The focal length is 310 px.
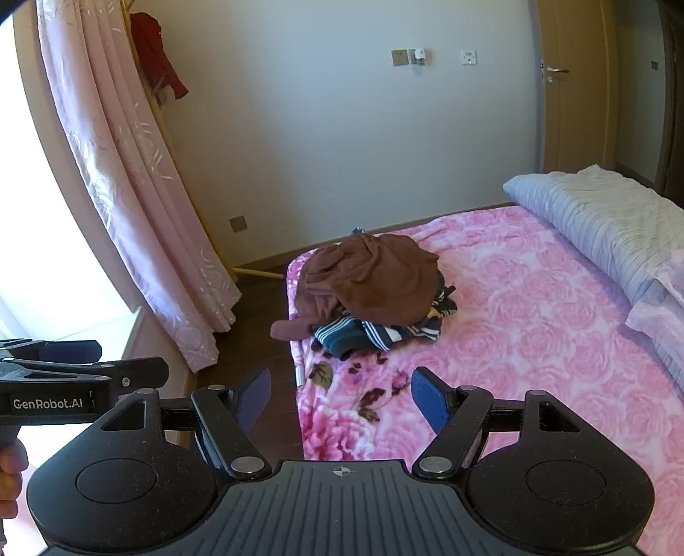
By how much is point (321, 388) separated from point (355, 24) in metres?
1.727

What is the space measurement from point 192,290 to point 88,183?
671mm

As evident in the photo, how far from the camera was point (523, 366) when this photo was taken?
0.529m

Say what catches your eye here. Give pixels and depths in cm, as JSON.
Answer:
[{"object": "dark teal striped garment", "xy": [364, 335], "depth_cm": 59.8}, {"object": "crumpled brown garment", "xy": [375, 278], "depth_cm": 64.5}]

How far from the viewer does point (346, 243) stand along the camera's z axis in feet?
2.418

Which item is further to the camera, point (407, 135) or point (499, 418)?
point (407, 135)

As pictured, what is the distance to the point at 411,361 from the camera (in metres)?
0.586

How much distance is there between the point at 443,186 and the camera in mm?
1821

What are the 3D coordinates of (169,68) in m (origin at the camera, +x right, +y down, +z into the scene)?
(-0.709, -0.997, 0.998)

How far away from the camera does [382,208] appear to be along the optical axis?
6.084 ft

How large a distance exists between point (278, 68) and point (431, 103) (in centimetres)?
87.6

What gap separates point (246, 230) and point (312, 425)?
151.0 centimetres

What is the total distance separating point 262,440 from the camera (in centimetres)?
109.8

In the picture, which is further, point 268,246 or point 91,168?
point 268,246

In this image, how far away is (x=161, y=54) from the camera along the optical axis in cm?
94.2

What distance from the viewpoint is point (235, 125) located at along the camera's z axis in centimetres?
144.6

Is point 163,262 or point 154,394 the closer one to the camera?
point 154,394

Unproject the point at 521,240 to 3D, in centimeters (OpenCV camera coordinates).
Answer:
(55.8, -16.0, 79.7)
